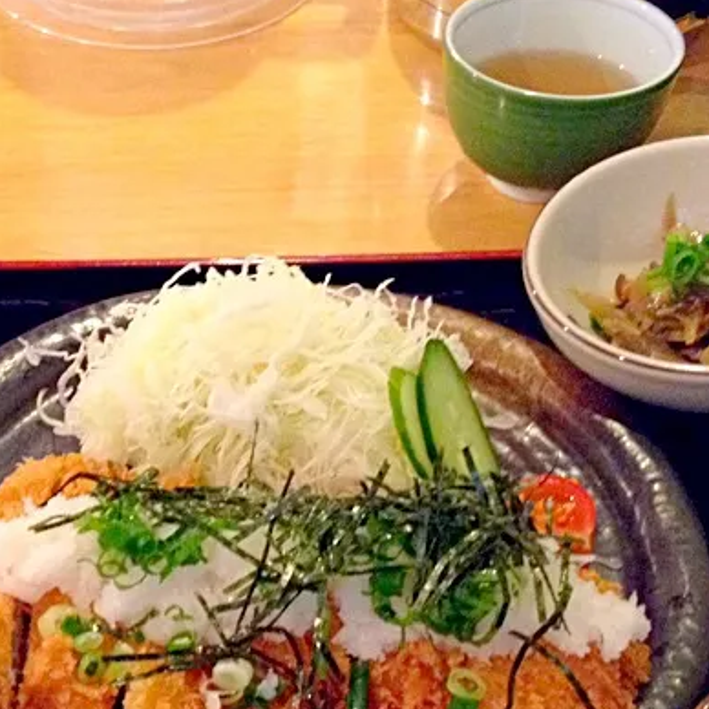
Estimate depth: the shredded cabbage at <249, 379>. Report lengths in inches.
Roughly 23.2 inches.
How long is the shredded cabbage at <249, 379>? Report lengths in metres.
0.132 metres, roughly.
